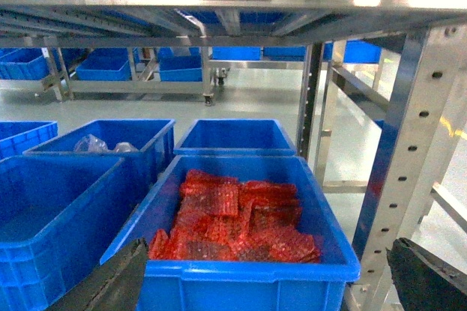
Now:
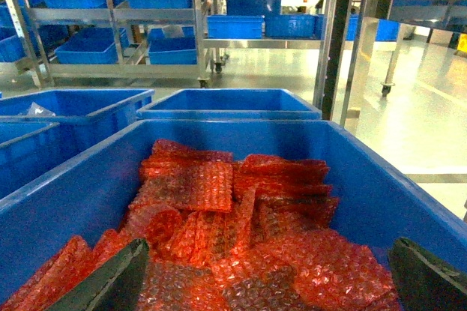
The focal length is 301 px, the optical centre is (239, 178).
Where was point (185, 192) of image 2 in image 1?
[210, 204]
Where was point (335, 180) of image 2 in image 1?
[300, 197]
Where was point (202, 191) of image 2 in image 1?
[220, 204]
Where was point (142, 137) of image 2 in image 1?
[180, 168]
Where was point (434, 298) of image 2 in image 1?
on the gripper
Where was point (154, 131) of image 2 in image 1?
[186, 163]
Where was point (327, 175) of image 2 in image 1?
[296, 193]
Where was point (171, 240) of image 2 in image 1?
[207, 231]
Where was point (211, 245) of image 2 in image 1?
[227, 234]
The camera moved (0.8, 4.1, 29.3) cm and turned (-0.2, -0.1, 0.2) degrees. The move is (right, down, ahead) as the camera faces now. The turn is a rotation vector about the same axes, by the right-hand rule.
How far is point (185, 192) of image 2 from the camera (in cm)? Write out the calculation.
In image 1: (210, 204)
Lens distortion: small
Without the rotation = (210, 204) rotated by (0.2, 0.1, -0.2) degrees = (211, 203)
Disparity in x = 211 - 185 = 26 px
Pixels from centre = 211 - 239 = -28 px
Depth = (focal length · move right - pixels from centre · move ahead) / disparity = (301 · 0.8 - (-28) · 29.3) / 26 = (240.8 - (-820.4)) / 26 = 1061.2 / 26 = 40.8 cm
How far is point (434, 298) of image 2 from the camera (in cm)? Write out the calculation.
In image 1: it moves with the camera, so can't triangulate
Estimated depth ≈ 8.0 cm
